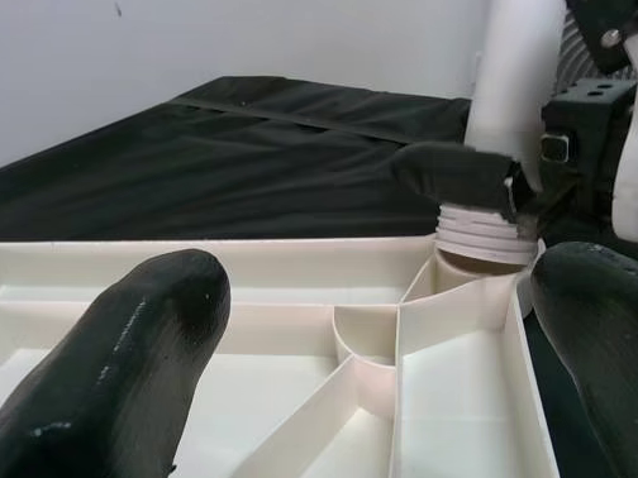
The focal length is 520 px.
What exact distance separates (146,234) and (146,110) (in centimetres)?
21.5

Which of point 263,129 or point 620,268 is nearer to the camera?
point 620,268

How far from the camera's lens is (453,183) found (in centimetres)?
21.4

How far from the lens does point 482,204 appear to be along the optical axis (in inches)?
8.21

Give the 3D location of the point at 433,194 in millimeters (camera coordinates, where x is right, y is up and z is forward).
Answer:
(52, 20, 225)

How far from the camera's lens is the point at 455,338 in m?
0.227

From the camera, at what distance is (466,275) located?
22.9 cm

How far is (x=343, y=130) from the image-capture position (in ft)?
1.543

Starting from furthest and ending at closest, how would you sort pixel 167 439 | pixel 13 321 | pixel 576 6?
pixel 13 321 → pixel 576 6 → pixel 167 439

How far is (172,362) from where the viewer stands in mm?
74

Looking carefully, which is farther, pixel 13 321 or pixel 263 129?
pixel 263 129

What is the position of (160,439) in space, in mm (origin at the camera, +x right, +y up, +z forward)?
(-22, -28, 71)

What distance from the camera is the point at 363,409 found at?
20.9 centimetres

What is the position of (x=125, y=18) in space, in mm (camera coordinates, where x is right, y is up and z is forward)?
(-191, 218, 493)

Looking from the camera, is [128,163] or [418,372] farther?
[128,163]

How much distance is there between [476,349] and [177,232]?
0.229m

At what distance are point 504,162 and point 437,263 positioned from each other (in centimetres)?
6.5

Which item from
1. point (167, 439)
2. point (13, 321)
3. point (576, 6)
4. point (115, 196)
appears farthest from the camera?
point (115, 196)

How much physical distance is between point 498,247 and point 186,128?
1.313 feet

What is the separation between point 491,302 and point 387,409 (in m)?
0.068

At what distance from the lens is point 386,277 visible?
263mm

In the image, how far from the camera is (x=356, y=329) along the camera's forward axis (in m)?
0.222

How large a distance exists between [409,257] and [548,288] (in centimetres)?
16.3
